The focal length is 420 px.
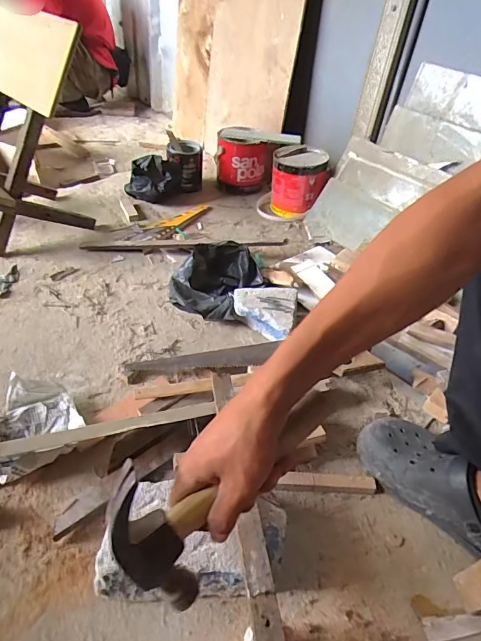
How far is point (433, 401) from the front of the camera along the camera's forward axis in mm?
697

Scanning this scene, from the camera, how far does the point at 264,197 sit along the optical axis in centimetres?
126.4

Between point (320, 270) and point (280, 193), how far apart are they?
1.013 feet

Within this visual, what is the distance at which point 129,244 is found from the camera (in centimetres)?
98.7

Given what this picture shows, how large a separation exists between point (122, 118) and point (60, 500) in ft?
5.424

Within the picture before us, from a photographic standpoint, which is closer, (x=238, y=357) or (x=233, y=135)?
(x=238, y=357)

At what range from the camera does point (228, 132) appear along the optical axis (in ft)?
3.938

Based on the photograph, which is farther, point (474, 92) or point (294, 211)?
point (294, 211)

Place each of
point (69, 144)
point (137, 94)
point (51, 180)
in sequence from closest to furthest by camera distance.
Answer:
1. point (51, 180)
2. point (69, 144)
3. point (137, 94)

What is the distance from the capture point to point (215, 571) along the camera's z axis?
0.455 meters

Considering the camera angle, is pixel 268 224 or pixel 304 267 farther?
pixel 268 224

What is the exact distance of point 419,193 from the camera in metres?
1.001

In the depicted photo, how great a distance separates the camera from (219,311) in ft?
2.663

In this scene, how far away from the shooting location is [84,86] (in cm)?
161.7

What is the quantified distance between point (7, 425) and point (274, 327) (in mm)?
453

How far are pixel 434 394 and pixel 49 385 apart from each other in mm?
635

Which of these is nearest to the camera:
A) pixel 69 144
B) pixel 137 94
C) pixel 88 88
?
pixel 69 144

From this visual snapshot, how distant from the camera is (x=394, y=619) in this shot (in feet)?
1.602

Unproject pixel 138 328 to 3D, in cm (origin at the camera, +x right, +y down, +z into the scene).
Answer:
(-19.8, 1.6, 81.4)

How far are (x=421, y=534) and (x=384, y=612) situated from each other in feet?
0.395

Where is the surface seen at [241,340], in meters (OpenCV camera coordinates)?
(0.002, 0.040, 0.814)

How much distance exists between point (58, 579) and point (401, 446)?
0.473 metres

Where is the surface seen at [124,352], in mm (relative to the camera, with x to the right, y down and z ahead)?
(-214, 59, 765)
